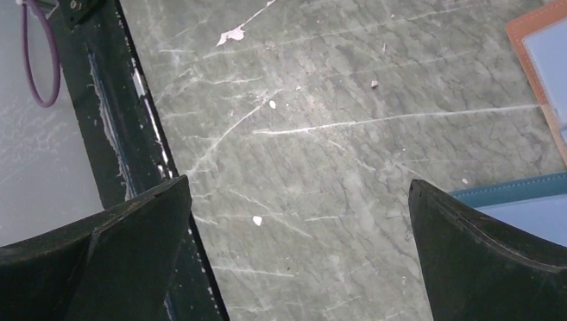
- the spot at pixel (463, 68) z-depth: 10 in
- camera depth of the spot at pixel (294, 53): 13 in
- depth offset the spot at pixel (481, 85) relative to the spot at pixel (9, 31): -13 in
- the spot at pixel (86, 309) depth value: 3 in
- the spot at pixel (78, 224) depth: 4 in
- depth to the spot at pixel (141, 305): 4 in
